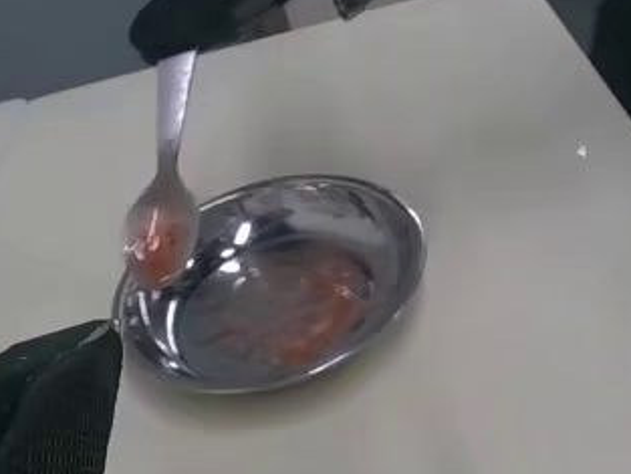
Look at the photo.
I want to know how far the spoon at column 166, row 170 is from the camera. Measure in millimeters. 327 mm
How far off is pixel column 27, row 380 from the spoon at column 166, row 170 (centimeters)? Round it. 26 cm
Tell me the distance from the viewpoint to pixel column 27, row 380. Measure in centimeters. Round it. 7 cm
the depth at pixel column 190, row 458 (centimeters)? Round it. 30 cm
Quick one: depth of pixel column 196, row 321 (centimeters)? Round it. 35 cm
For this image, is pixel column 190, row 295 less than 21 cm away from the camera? nope
